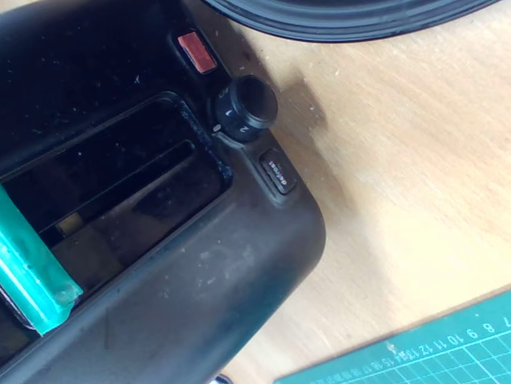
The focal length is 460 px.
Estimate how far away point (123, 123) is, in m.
0.217
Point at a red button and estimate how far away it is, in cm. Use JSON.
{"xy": [196, 52], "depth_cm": 24.8}
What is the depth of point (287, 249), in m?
0.252
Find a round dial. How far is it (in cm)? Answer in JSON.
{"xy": [248, 108], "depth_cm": 23.5}
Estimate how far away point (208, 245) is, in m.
0.222
